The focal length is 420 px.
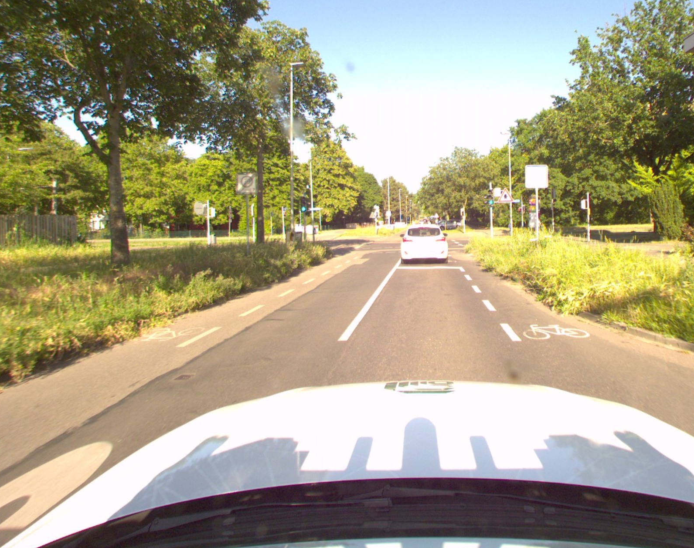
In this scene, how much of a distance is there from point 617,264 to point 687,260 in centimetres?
244

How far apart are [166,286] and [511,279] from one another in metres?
8.02

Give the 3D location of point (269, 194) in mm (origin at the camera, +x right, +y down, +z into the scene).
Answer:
(-10981, -11733, 64193)

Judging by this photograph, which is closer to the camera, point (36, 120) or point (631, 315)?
point (631, 315)

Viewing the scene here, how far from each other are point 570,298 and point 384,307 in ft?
10.7

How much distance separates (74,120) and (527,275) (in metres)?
12.1

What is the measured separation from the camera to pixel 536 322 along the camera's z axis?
6348 millimetres

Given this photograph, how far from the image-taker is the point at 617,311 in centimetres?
579

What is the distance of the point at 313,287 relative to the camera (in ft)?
36.5

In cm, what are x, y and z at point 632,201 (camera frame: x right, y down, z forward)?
(4205, -1014, 5574)

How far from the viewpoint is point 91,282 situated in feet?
30.3

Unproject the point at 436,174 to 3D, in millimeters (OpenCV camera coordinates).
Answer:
(12100, -12974, 54196)

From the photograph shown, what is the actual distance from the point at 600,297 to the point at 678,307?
1.28 meters

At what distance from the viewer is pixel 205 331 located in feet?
23.5

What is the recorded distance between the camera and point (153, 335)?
698cm

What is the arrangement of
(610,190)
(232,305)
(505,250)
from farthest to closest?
(610,190) → (505,250) → (232,305)

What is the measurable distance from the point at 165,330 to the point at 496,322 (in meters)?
5.24

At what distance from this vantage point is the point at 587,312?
626 centimetres

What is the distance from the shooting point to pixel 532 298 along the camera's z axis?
26.4 ft

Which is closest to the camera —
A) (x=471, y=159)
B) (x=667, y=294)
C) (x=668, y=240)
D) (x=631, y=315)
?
(x=667, y=294)

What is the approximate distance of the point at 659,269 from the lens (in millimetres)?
6879

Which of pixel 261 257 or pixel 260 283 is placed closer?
pixel 260 283

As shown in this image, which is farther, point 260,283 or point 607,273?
point 260,283
